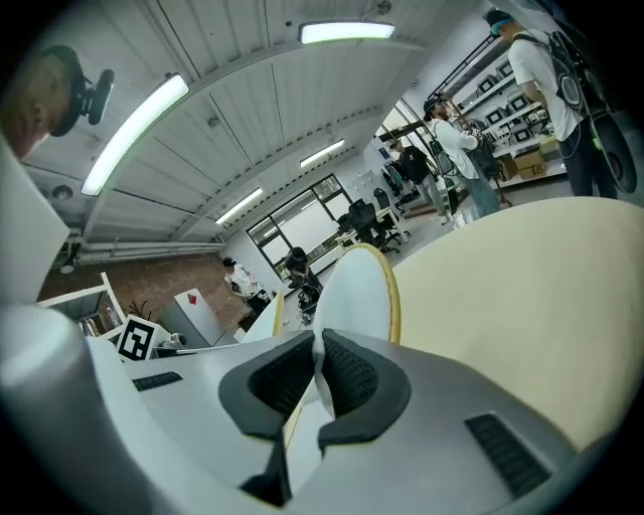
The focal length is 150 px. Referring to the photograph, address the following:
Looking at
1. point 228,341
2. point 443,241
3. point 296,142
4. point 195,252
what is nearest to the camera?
point 443,241

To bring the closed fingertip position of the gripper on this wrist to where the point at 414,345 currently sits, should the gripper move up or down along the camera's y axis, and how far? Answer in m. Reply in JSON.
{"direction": "down", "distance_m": 0.142}

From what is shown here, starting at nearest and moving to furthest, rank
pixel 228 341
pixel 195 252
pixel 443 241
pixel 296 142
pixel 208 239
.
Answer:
pixel 443 241
pixel 228 341
pixel 296 142
pixel 195 252
pixel 208 239

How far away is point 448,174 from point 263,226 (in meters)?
4.536

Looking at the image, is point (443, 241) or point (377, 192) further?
point (377, 192)

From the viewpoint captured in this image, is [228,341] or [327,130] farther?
[327,130]

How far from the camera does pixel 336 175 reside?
177.18 inches

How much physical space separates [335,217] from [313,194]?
1.003 meters

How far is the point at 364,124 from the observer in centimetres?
323.6

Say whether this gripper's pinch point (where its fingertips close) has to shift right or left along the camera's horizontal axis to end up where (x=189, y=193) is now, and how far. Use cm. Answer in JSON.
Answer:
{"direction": "left", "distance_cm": 219.9}

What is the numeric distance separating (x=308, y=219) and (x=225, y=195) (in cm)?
252.7

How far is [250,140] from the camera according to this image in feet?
6.391

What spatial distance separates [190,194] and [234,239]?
97.66 inches

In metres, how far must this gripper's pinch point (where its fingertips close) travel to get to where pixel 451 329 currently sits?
0.321

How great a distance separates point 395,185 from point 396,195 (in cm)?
34.8

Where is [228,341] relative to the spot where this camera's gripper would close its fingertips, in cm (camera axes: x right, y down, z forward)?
(-140.4, 130.1, 187.4)

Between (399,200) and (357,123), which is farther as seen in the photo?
(399,200)

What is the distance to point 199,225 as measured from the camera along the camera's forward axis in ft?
10.121

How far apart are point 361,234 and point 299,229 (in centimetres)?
259.9

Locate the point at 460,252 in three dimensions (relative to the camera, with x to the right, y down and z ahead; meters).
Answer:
(0.468, -0.006, 0.400)

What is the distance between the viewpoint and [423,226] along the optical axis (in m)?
2.754

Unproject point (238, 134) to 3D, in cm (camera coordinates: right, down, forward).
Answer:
(-115.8, -173.5, 169.9)

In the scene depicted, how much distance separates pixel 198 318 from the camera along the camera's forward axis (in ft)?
5.647

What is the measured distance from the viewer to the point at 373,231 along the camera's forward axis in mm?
2493

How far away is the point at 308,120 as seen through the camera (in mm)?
2271

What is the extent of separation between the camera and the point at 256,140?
2037mm

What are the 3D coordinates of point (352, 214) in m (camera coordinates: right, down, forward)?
(0.536, -0.649, 2.391)
